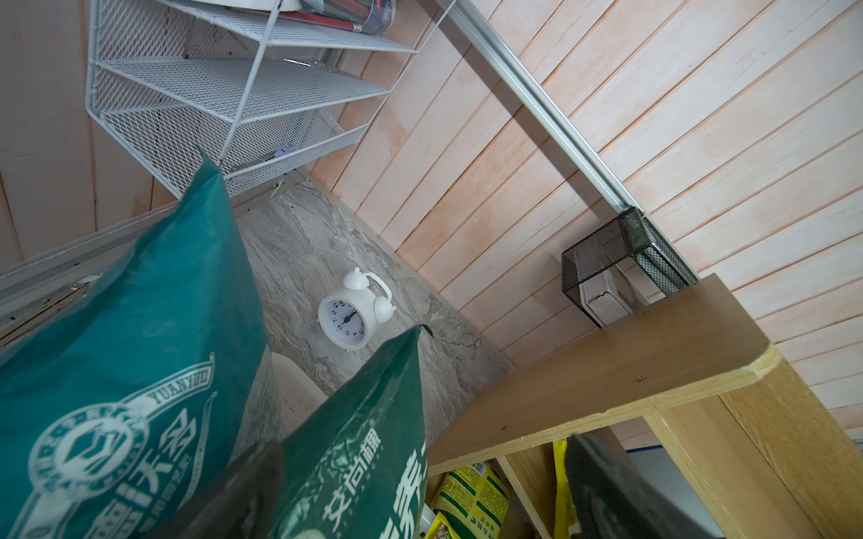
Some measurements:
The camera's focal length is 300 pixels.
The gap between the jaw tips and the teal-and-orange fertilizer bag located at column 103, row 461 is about 86 millimetres.
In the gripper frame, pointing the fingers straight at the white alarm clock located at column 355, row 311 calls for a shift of 97 millimetres to the left and 146 millimetres down.
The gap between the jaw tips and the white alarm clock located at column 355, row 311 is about 341 millimetres.
